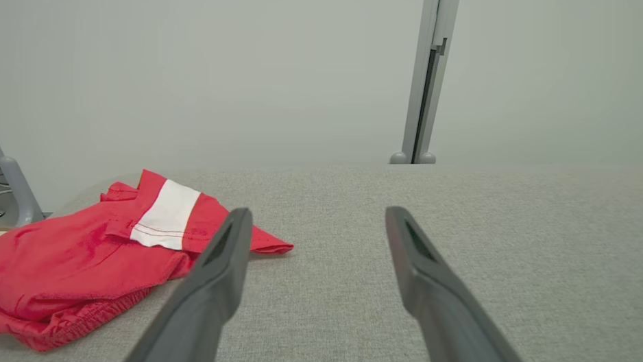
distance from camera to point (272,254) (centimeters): 31.6
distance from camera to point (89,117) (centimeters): 77.8
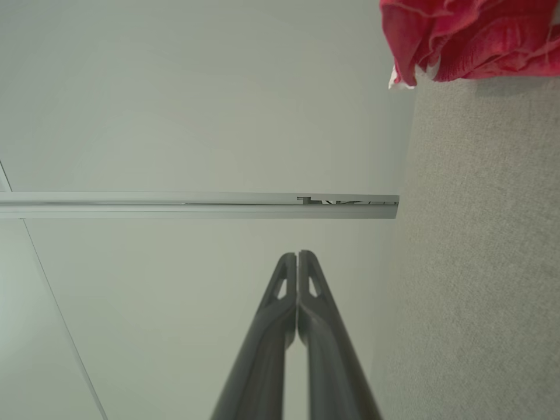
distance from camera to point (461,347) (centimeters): 21.2
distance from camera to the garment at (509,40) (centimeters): 13.3
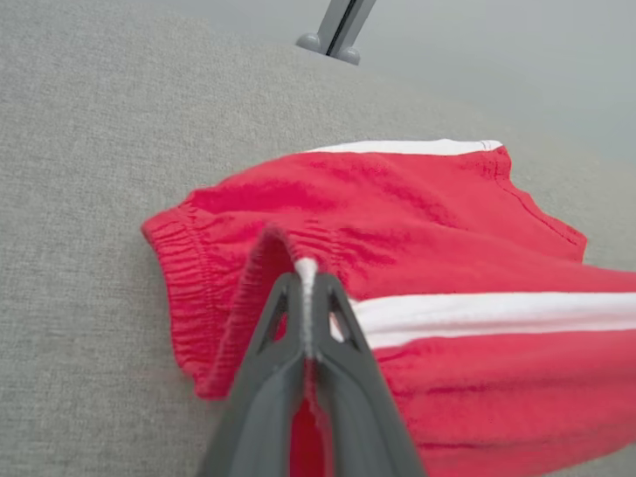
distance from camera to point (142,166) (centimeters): 23.3
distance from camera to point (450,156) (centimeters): 35.4
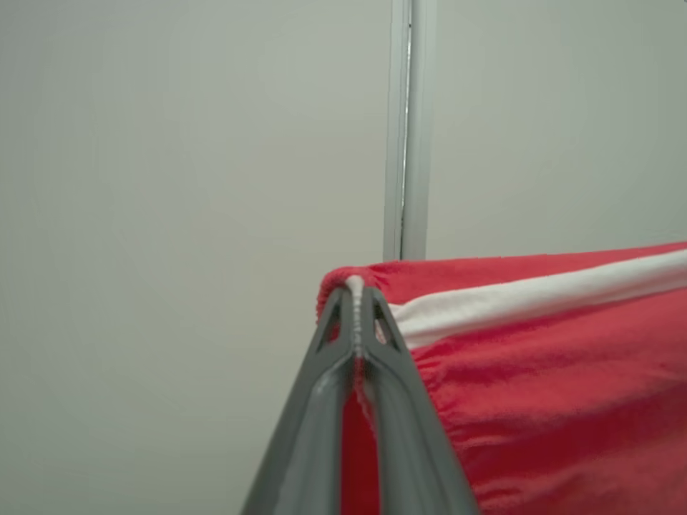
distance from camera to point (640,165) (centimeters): 69.5
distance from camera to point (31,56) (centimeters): 41.5
